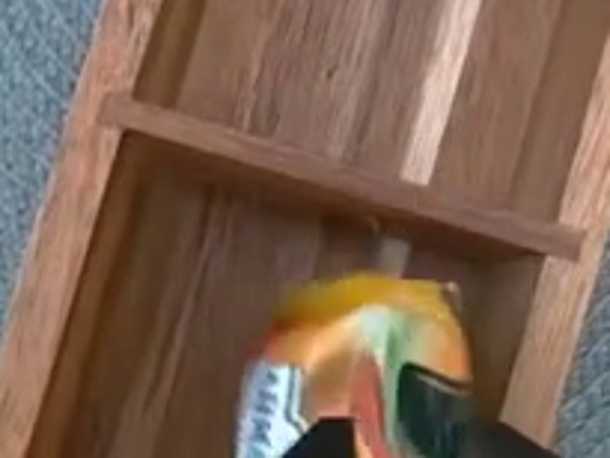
Camera distance of the yellow-orange tea sachet at (364, 394)?
About 12.2 centimeters

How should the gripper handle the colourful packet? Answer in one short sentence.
Grip it gently, since it looks like a soft packet that could crumple or tear.

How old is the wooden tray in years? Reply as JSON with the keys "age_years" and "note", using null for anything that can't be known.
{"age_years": null, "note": "The tray's age can't be told from the photo."}

How far off is pixel (96, 272) from whoever took this picture?
About 14.1 centimeters

What distance is there between pixel (364, 313) and the yellow-orange tea sachet at (364, 394)?
About 1.3 centimeters

Tell me the distance from the viewpoint to pixel (156, 310).
About 17.7 centimeters

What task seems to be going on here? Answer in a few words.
Moving a packet into or out of a wooden tray.

